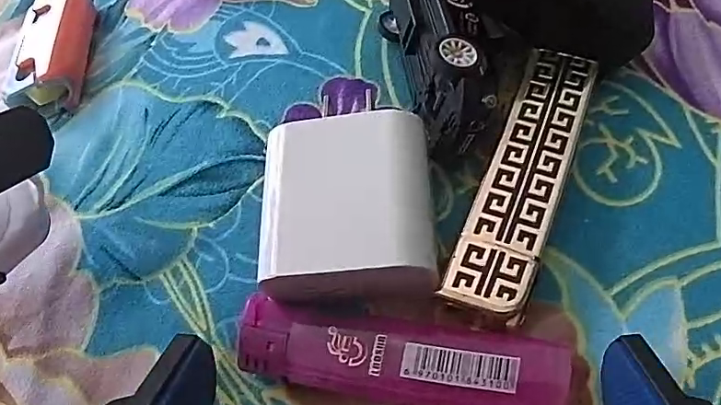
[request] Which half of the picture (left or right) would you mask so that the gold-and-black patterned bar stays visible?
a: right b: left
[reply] b: left
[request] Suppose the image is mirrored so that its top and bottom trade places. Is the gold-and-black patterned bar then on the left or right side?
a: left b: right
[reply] b: right
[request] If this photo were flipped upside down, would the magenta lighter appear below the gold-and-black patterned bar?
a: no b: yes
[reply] a: no
